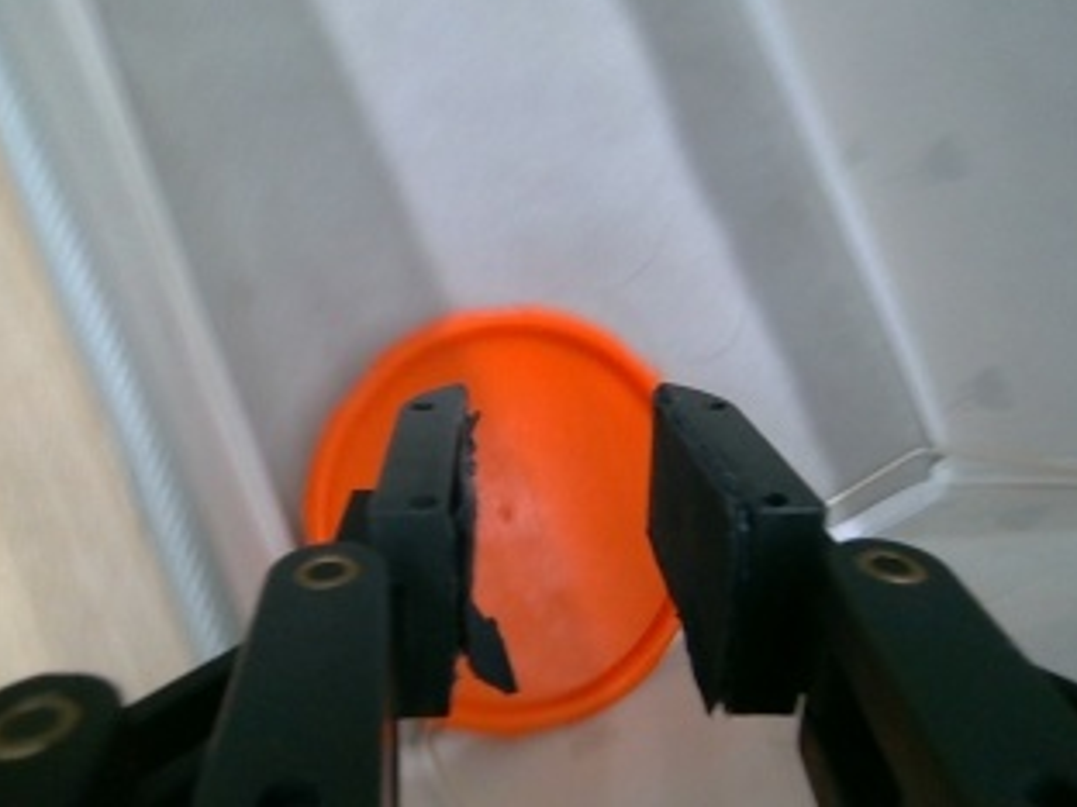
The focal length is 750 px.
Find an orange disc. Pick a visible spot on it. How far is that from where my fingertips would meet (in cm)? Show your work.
Where the fingertips would meet: pixel (558, 436), depth ≈ 11.2 cm
Orange disc: pixel (567, 584), depth ≈ 26.1 cm
Forward = object depth - fingertip depth = 26.1 - 11.2 = 14.9 cm
Right of the fingertips ≈ 1.5 cm
Down from the fingertips ≈ 6.0 cm
Distance = sqrt(forward^2 + right^2 + down^2) = sqrt(14.9^2 + 1.5^2 + 6.0^2) = 16.1 cm
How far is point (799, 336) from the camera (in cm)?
31.4
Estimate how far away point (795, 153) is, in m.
0.32
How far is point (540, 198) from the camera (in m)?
0.30
